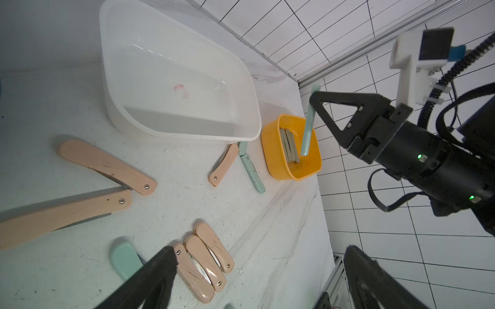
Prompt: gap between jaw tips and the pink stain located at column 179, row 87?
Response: 28.9 centimeters.

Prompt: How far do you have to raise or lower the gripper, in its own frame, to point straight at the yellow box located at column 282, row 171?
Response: Down by 13.3 centimeters.

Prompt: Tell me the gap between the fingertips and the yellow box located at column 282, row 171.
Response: 33.0 centimeters.

